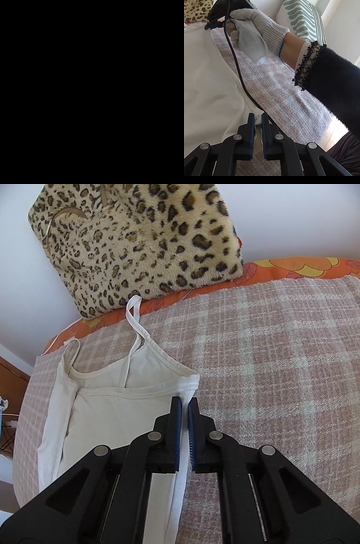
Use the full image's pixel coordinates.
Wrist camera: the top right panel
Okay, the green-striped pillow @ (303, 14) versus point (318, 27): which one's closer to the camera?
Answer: the green-striped pillow @ (303, 14)
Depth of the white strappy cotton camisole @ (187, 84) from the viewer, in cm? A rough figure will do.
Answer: 13 cm
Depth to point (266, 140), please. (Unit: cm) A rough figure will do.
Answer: 7 cm
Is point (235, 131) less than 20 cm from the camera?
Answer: yes
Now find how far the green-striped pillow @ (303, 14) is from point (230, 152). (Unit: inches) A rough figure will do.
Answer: 34 in
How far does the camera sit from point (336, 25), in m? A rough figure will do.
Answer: 1.00 m
